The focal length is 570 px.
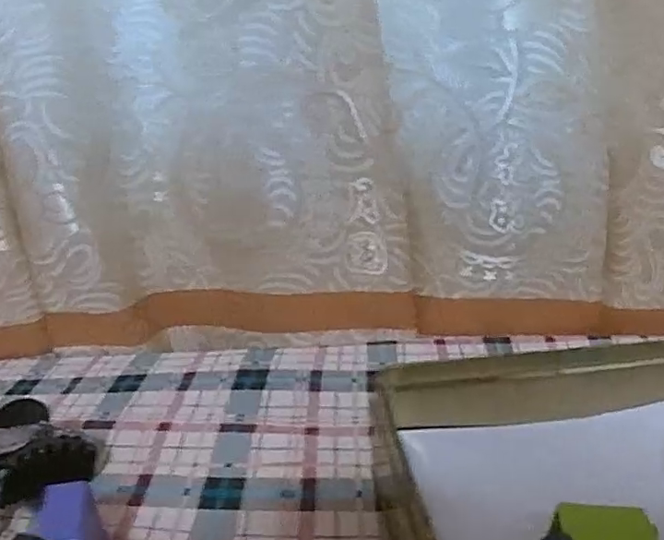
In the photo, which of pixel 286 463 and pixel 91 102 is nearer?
pixel 286 463

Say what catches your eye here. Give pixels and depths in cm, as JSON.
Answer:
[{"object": "purple block", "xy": [77, 539], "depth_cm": 16.9}, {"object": "black clip", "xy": [40, 452], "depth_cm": 22.7}, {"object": "green block", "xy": [610, 536], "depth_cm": 16.4}, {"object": "patterned curtain", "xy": [261, 71], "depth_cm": 34.8}]

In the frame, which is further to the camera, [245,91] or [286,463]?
[245,91]

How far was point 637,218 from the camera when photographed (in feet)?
1.26

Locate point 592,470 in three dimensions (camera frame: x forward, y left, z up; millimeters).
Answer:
(248, -133, -94)

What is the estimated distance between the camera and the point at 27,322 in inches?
15.61

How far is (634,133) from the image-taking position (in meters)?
0.36

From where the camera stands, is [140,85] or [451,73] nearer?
[451,73]

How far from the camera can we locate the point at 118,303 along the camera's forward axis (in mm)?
393

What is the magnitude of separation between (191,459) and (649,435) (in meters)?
0.25

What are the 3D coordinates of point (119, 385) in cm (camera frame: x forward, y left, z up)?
(35.5, 14.3, -7.5)

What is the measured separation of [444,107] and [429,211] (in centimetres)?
7.3

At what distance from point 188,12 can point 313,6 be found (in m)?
0.09

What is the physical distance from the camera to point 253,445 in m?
0.29

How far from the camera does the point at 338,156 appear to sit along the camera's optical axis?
1.191 feet

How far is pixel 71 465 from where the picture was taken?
243 mm

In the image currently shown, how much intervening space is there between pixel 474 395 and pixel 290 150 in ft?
0.64

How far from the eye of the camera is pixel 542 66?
0.34 metres
